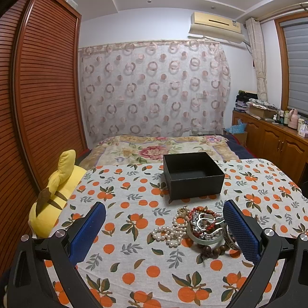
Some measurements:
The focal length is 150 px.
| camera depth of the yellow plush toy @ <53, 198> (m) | 0.45 |
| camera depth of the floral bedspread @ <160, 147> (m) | 1.34 |
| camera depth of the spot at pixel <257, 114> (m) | 1.53 |
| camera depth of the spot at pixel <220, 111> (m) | 2.09 |
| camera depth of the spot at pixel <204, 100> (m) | 2.05 |
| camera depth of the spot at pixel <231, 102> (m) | 2.07 |
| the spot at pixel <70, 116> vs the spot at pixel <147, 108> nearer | spot at pixel <70, 116> |
